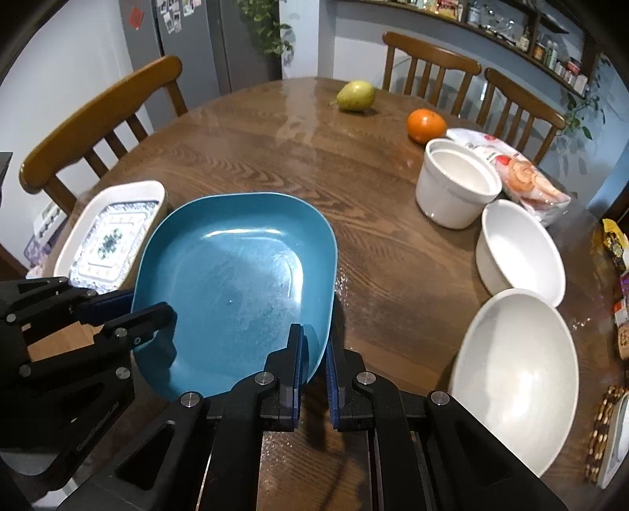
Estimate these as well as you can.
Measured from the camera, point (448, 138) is 0.300 m away.
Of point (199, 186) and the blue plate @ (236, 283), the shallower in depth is the blue plate @ (236, 283).
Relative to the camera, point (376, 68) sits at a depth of 0.933 m.
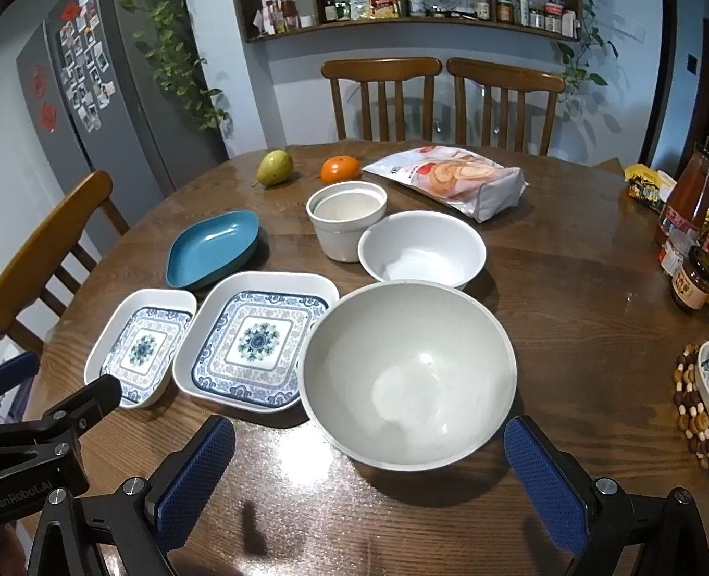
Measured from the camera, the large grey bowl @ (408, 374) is 0.243 m away.
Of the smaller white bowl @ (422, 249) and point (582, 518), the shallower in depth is point (582, 518).
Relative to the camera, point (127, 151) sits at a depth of 0.966 m.
